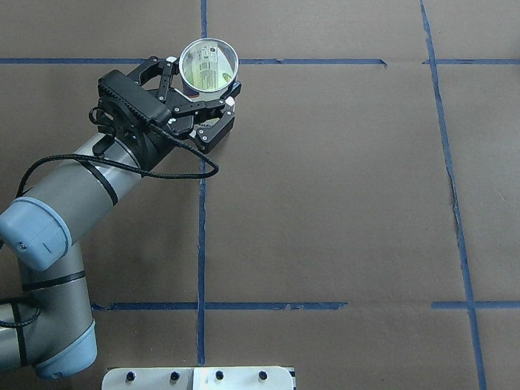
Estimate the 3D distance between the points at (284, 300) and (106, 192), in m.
0.35
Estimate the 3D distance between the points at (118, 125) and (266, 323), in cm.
38.6
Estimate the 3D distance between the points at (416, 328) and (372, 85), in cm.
38.7
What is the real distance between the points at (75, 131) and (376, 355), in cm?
56.9
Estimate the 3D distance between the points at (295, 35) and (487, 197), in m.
0.41
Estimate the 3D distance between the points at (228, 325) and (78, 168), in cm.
34.9
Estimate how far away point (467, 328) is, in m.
0.75
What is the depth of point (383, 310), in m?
0.76
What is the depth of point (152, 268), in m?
0.77
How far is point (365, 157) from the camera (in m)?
0.84
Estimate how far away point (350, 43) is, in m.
0.91
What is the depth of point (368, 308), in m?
0.76
